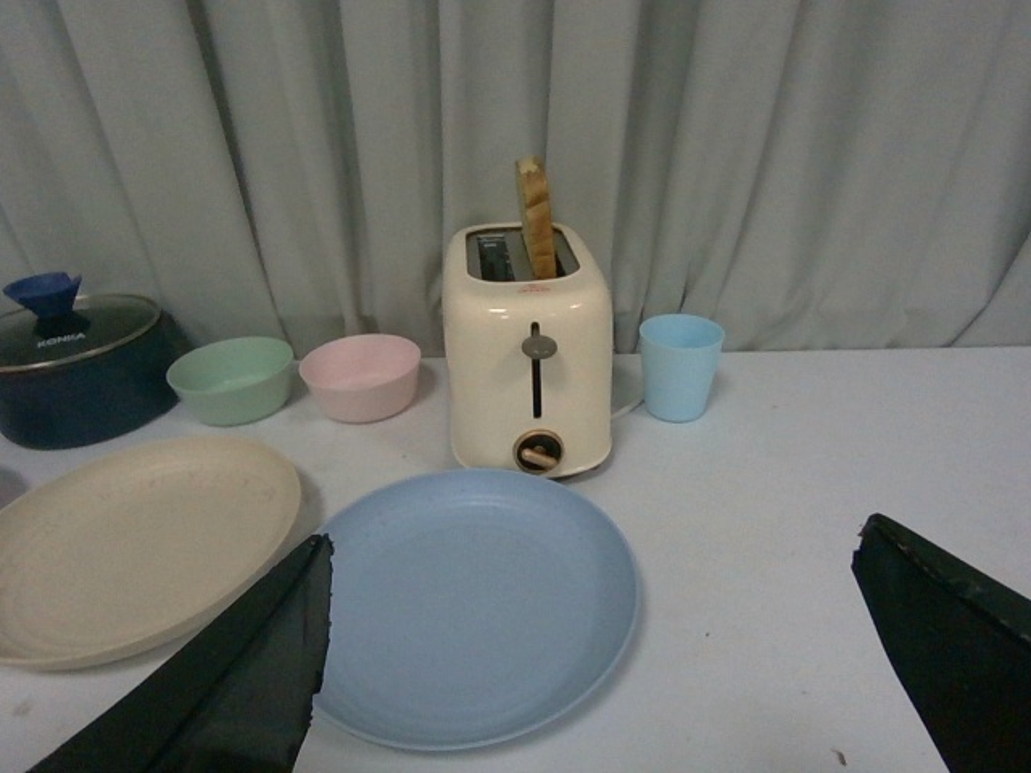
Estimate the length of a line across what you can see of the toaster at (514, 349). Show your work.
Actual span ≈ 12.7 cm
Endpoints: (445, 349), (611, 349)
Span in the image = 611 - 445 = 166 px
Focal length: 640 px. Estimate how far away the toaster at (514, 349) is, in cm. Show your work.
Distance = focal length × actual span / span in the image = 640 × 12.7 / 166 = 49.0 cm
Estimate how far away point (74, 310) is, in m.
0.627
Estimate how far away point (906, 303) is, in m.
0.676
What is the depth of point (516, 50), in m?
0.545
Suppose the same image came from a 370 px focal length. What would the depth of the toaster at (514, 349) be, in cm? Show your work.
Distance = focal length × actual span / span in the image = 370 × 12.7 / 166 = 28.3 cm
